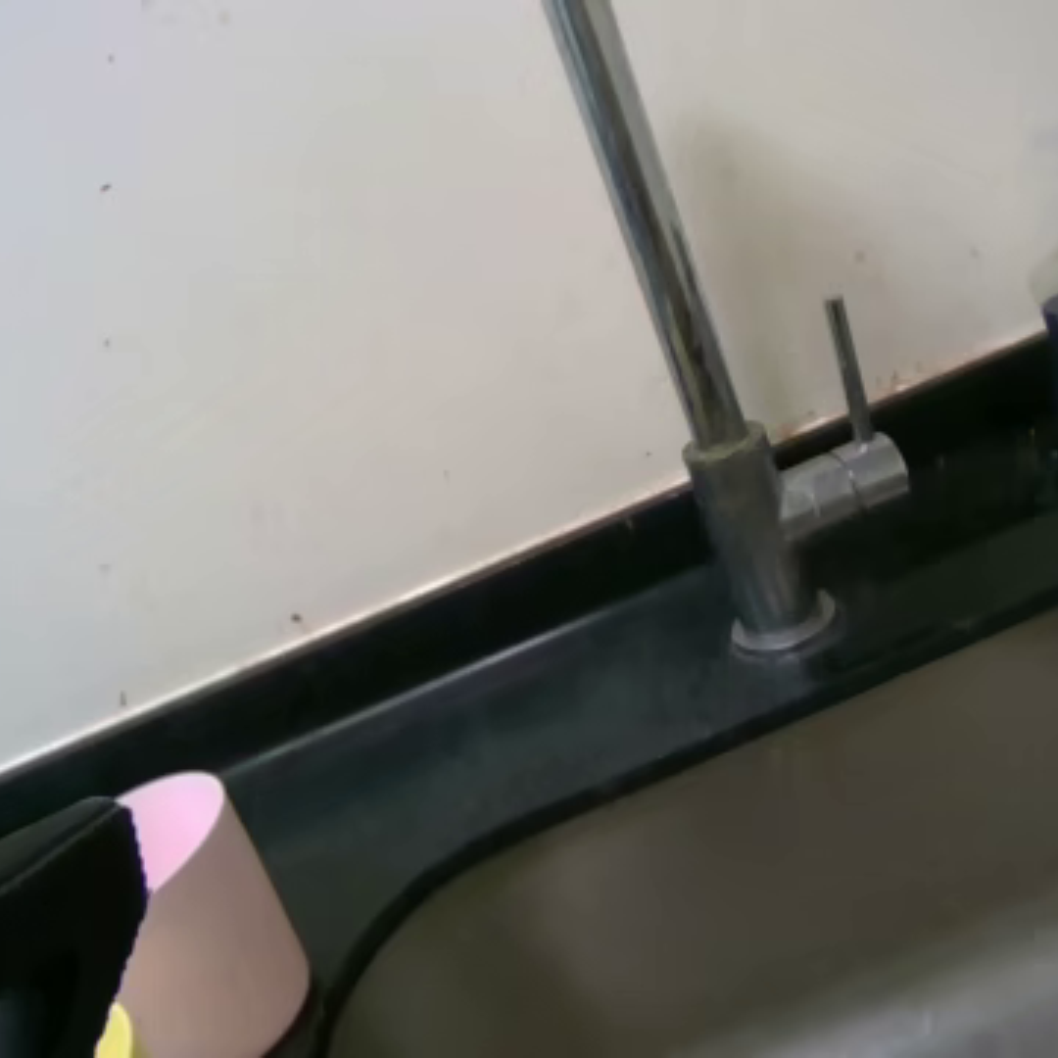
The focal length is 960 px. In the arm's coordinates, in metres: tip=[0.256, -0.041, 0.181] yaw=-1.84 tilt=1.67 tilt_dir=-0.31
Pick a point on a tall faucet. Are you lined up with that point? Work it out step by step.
Tall faucet: pixel (683, 324)
Spot straight below the gripper: below the picture
Offset right in the picture ≈ -0.003 m
Offset up in the picture ≈ 0.262 m
Picture right, in the arm's axes = (cos(yaw), sin(yaw)) = (cos(-1.84), sin(-1.84)) = (-0.266, -0.964)
Picture up, in the arm's axes = (-sin(yaw), cos(yaw)) = (0.964, -0.266)
Move = offset right × picture right + offset up × picture up = -0.003 × (-0.266, -0.964) + 0.262 × (0.964, -0.266) = (0.253, -0.067) m
Target = tip + move = (0.256, -0.041) + (0.253, -0.067) = (0.509, -0.108) m
Length of the move = √(0.253² + (-0.067)²) = 0.262 m
Lined up (within 0.02 m)? 0.262 ≥ 0.02, so no
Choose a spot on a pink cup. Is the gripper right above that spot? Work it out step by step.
Pink cup: pixel (216, 900)
Spot straight below the gripper: below the picture
Offset right in the picture ≈ -0.172 m
Offset up in the picture ≈ 0.111 m
Picture right, in the arm's axes = (cos(yaw), sin(yaw)) = (cos(-1.84), sin(-1.84)) = (-0.266, -0.964)
Picture up, in the arm's axes = (-sin(yaw), cos(yaw)) = (0.964, -0.266)
Move = offset right × picture right + offset up × picture up = -0.172 × (-0.266, -0.964) + 0.111 × (0.964, -0.266) = (0.153, 0.136) m
Target = tip + move = (0.256, -0.041) + (0.153, 0.136) = (0.409, 0.095) m
Length of the move = √(0.153² + 0.136²) = 0.205 m
Lined up (within 0.02 m)? 0.205 ≥ 0.02, so no
